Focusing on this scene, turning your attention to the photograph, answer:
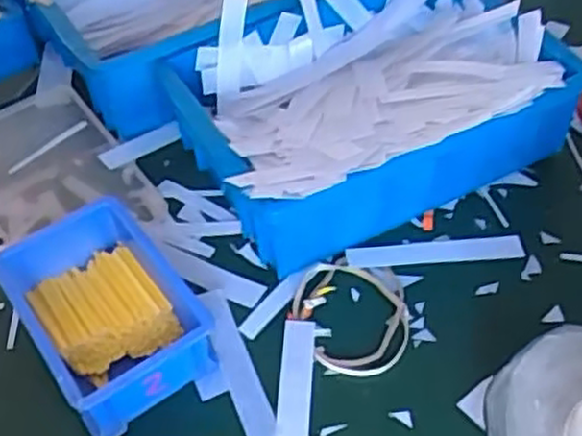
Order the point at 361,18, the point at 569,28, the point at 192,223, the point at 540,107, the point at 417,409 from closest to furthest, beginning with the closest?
the point at 417,409, the point at 540,107, the point at 192,223, the point at 361,18, the point at 569,28

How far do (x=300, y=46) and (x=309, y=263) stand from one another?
0.202m

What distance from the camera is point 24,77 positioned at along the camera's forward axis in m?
0.737

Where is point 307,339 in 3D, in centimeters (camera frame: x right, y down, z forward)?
(1.1, 8.1, 51.1)

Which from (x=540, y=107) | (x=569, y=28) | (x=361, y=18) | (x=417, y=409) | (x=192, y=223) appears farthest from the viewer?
(x=569, y=28)

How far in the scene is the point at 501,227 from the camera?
1.885 feet

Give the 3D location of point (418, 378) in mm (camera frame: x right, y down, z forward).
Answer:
(81, 103, 491)

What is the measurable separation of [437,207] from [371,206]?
0.255ft

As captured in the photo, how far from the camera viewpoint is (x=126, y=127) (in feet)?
2.095

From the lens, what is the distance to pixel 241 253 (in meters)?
0.576

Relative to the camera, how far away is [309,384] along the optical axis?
0.491m

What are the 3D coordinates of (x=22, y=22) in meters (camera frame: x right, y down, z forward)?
(-0.262, -0.190, 0.724)

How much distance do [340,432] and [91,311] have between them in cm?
18.9

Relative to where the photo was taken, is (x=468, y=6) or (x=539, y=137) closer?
(x=539, y=137)

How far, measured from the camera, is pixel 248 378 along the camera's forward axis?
50.3 cm

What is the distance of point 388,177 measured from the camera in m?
0.505

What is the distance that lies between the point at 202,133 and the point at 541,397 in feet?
0.934

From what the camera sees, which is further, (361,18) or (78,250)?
(361,18)

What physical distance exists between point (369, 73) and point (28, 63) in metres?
0.351

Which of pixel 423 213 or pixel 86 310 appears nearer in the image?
pixel 86 310

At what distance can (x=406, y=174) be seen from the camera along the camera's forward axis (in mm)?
512

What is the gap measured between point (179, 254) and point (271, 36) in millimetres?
199

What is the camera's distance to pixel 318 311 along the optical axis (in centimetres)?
52.8
